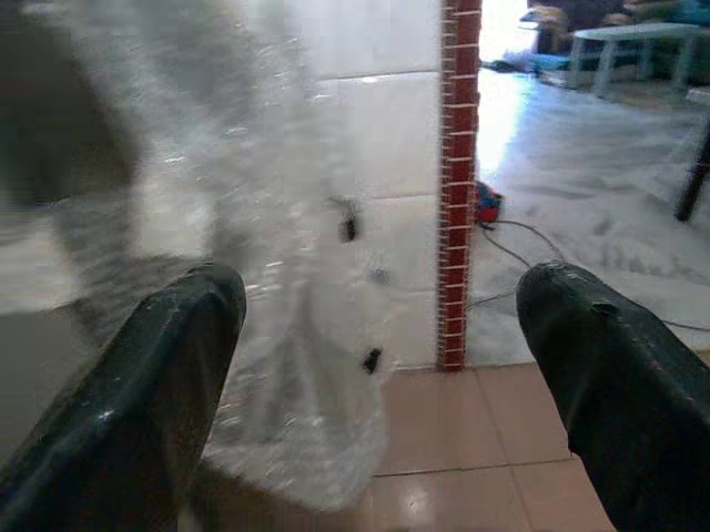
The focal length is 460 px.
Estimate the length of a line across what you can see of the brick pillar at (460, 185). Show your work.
Real size ≈ 6.2 cm
Endpoints: (441, 185), (473, 185)
Apparent size = 473 - 441 = 32 px
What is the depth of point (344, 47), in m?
0.69
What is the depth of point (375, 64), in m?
0.72
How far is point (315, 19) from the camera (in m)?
0.66
